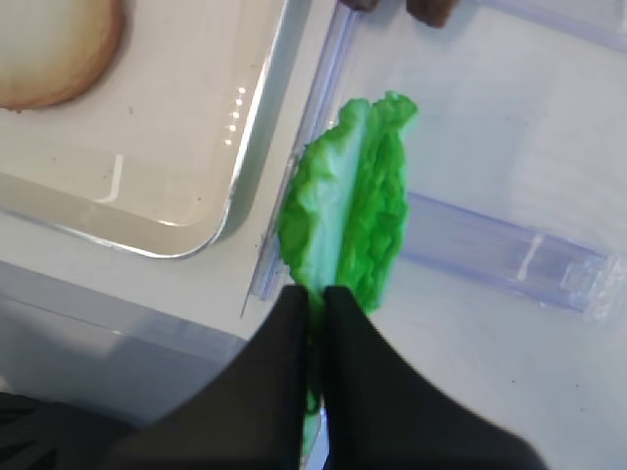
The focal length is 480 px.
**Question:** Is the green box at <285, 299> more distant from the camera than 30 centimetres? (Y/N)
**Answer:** I can't answer that: there isn't a green box in the photo.

